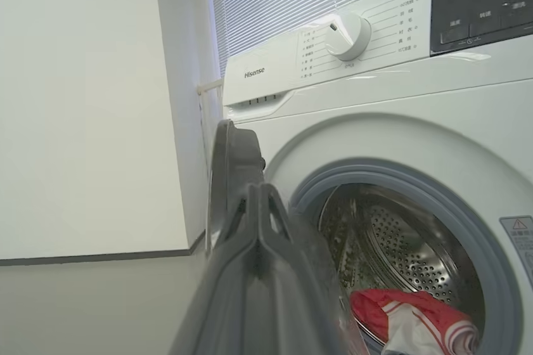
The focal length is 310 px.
Width-wise, the white dial at pixel (350, 29) comes in at 2.1 in.
The nearer to the camera, of the white washing machine at pixel (446, 109) and the white dial at pixel (350, 29), is the white washing machine.
